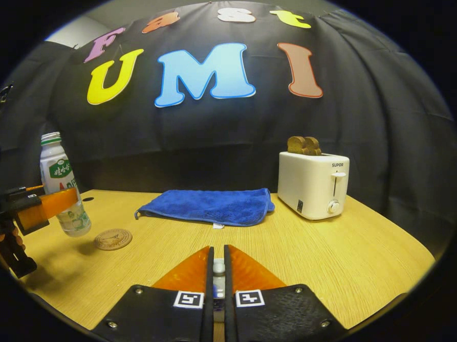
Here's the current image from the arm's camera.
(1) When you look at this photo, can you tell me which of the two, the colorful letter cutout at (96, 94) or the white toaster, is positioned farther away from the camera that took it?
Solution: colorful letter cutout
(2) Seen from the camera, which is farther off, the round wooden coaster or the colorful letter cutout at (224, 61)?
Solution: colorful letter cutout
